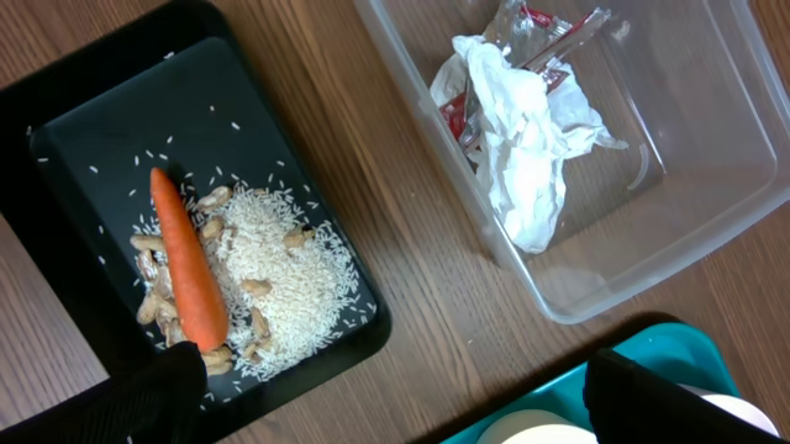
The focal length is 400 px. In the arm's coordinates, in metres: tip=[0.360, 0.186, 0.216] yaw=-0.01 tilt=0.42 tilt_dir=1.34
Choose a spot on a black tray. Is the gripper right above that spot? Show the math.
Black tray: at (96, 110)
Spot straight below the gripper: (367, 253)
Error right in the picture ≈ -0.198 m
Error up in the picture ≈ 0.106 m
Picture right, in the arm's axes = (cos(yaw), sin(yaw)) = (cos(-0.01), sin(-0.01)) = (1.000, -0.010)
Picture up, in the arm's axes = (-sin(yaw), cos(yaw)) = (0.010, 1.000)
Move = error right * picture right + error up * picture up = -0.198 * (1.000, -0.010) + 0.106 * (0.010, 1.000) = (-0.197, 0.108) m
New position = tip + move = (0.360, 0.186) + (-0.197, 0.108) = (0.163, 0.294) m
Distance to move = sqrt((-0.197)^2 + 0.108^2) = 0.225 m
Lined up (within 0.02 m)? 0.225 >= 0.02, so no
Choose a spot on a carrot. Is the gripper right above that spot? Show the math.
Carrot: at (195, 289)
Spot straight below the gripper: (367, 253)
Error right in the picture ≈ -0.121 m
Error up in the picture ≈ -0.022 m
Picture right, in the arm's axes = (cos(yaw), sin(yaw)) = (cos(-0.01), sin(-0.01)) = (1.000, -0.010)
Picture up, in the arm's axes = (-sin(yaw), cos(yaw)) = (0.010, 1.000)
Move = error right * picture right + error up * picture up = -0.121 * (1.000, -0.010) + (-0.022) * (0.010, 1.000) = (-0.121, -0.021) m
New position = tip + move = (0.360, 0.186) + (-0.121, -0.021) = (0.239, 0.165) m
Distance to move = sqrt((-0.121)^2 + (-0.021)^2) = 0.123 m
Lined up (within 0.02 m)? 0.123 >= 0.02, so no
